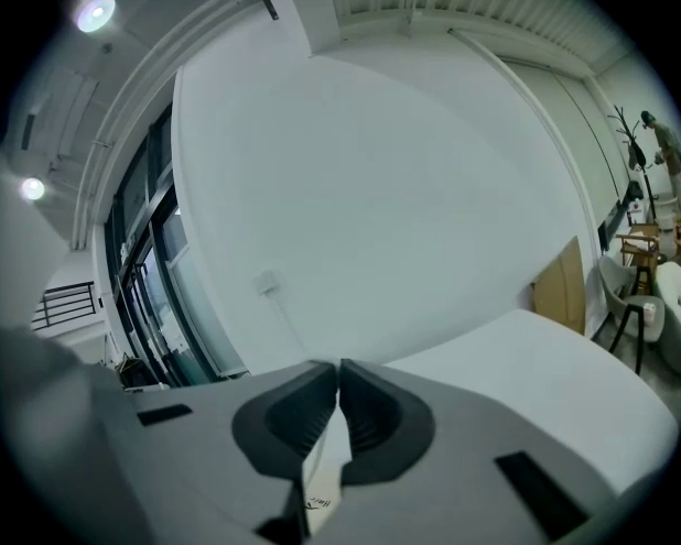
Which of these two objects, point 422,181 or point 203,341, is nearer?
point 422,181

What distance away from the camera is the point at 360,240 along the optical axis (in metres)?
0.622

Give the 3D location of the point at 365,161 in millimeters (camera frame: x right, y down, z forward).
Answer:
(98, -443, 588)

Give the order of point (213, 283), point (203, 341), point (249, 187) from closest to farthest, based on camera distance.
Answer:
point (249, 187) → point (213, 283) → point (203, 341)

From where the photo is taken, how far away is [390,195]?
0.588m

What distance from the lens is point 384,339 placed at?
64.1 cm

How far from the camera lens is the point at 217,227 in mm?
716

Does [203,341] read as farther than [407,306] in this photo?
Yes

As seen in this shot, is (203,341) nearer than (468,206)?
No

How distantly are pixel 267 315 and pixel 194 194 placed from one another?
2.706ft

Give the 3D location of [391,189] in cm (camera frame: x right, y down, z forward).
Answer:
(19.5, -31.7, 58.5)

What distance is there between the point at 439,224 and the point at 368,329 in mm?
502

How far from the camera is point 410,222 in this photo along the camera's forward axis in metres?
0.586

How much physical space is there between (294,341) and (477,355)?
0.704 m

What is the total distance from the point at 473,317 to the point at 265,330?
940 mm

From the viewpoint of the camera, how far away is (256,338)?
748mm

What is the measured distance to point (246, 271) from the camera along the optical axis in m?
0.714

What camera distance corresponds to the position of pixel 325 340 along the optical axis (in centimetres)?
68.6

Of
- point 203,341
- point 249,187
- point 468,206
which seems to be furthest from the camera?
point 203,341

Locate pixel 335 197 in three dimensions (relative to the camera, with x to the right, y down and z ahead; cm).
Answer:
(-1.9, -29.4, 61.9)

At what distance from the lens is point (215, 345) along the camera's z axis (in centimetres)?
123.9

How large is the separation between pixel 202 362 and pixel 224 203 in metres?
1.508

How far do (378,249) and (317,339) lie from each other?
0.459 m
